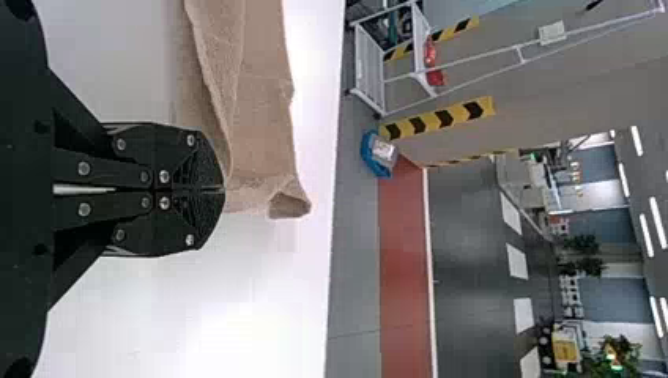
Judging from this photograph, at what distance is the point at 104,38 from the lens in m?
0.314

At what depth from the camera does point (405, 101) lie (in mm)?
2451

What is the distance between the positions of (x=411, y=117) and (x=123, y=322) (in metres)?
2.282

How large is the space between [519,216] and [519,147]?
5.855 metres

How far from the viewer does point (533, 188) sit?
7.622 meters

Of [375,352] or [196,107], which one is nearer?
[196,107]

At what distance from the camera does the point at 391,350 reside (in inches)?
87.72

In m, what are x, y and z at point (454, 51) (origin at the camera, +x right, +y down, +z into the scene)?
(0.786, -0.931, 2.321)

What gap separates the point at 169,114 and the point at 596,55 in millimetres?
2200

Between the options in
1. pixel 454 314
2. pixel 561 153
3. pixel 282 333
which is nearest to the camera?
pixel 282 333

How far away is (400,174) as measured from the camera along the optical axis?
9.097 feet

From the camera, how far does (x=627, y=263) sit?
11256 mm

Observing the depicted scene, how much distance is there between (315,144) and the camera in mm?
549

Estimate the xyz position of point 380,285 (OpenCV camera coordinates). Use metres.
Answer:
(0.269, 0.641, 2.228)

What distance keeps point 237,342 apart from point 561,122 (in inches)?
98.61

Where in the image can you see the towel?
(263,118)

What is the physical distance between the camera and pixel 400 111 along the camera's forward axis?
2.440 metres

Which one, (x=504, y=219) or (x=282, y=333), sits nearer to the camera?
(x=282, y=333)
